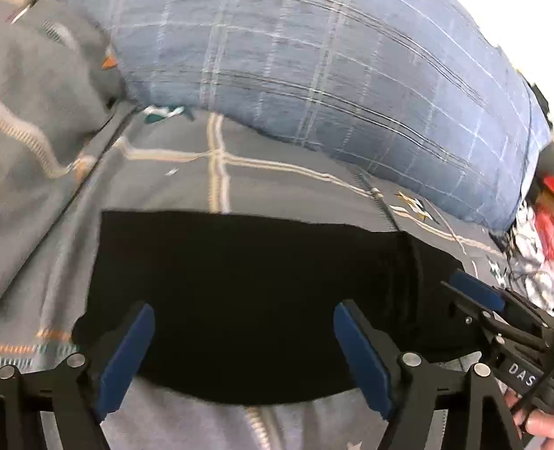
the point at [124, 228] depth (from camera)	17cm
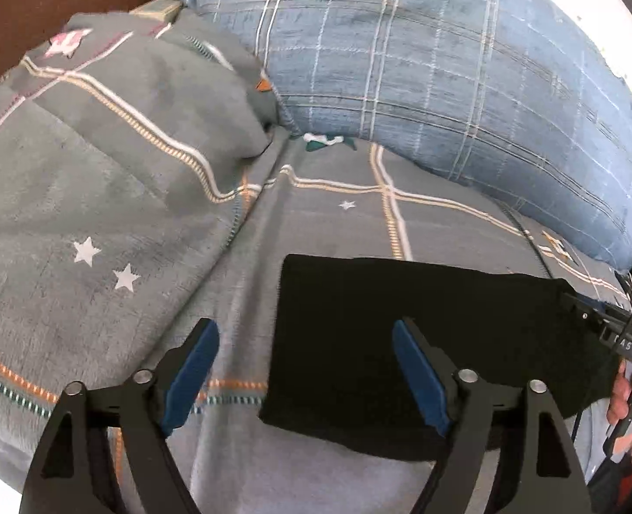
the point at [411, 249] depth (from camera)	23cm
